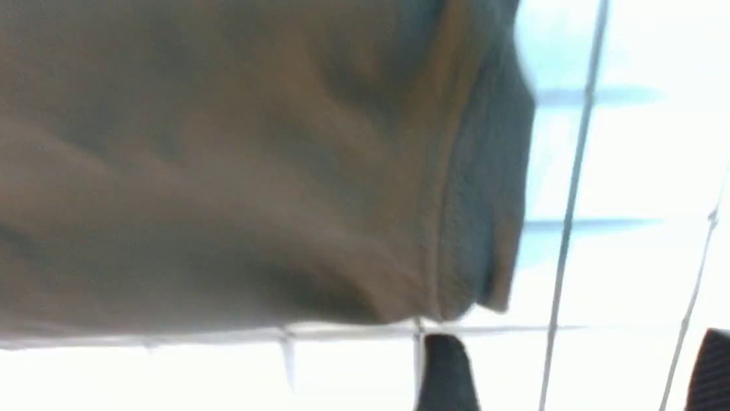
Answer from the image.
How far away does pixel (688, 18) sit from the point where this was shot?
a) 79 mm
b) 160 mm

b) 160 mm

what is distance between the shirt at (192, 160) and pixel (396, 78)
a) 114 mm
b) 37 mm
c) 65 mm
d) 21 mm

c) 65 mm

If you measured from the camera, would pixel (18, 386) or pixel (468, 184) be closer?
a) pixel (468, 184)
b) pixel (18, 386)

a) pixel (468, 184)

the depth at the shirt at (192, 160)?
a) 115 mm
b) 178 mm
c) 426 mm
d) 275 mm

b) 178 mm

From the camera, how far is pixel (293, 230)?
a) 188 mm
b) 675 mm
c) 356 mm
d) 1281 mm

a) 188 mm

